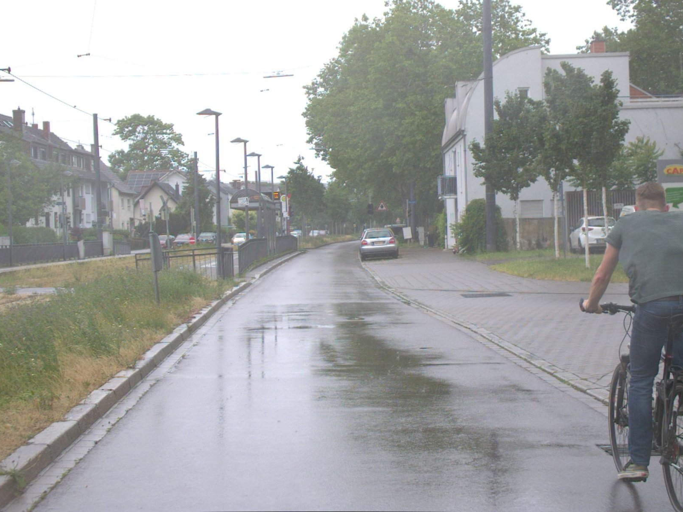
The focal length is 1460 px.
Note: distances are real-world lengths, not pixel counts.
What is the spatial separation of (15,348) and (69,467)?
3.28 metres

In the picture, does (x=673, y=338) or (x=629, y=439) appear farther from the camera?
(x=629, y=439)

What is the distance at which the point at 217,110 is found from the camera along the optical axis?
38753 mm

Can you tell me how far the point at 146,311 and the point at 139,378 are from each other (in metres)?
6.67

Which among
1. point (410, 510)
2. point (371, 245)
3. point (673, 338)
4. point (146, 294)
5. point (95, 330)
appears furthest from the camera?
point (371, 245)

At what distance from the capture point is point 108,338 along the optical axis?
596 inches

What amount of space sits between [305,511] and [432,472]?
4.77ft

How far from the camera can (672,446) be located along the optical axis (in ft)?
24.1

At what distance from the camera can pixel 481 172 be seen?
6674cm

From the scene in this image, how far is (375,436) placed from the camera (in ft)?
35.2

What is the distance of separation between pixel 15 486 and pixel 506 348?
10.5 metres

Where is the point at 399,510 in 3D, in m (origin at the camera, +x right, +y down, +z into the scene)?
(0.31, 1.37, 7.94)

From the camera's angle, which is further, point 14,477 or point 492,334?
point 492,334

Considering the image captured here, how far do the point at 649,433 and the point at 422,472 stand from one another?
5.21 ft

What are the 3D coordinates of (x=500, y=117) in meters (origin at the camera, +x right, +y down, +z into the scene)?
(7.23, -6.30, 66.78)

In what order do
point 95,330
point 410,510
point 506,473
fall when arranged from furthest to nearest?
point 95,330
point 506,473
point 410,510

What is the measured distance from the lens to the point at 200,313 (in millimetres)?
23047

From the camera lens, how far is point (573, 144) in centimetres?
4006

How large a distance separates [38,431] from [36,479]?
1855mm

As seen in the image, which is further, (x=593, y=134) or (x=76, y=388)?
(x=593, y=134)

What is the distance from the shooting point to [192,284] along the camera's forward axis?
26.4 metres

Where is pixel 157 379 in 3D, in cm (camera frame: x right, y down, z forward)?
(-186, 124, 1480)

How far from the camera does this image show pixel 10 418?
1063 centimetres
